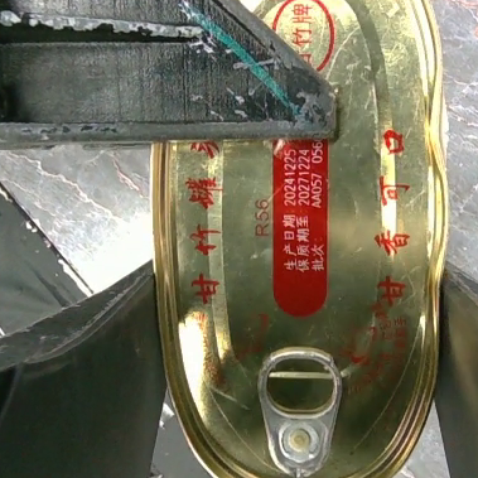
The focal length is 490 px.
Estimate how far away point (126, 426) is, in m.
0.101
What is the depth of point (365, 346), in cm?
12.3
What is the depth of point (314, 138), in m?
0.116
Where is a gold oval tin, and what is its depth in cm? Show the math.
Location: (299, 249)
Edge pixels: (154, 213), (447, 204)
Apparent size = √((447 - 154)² + (213 - 204)²) = 293 px
Physical size ≈ 7.3 cm
Distance = focal length · physical size / apparent size = 490 · 7.3 / 293 = 12.2 cm
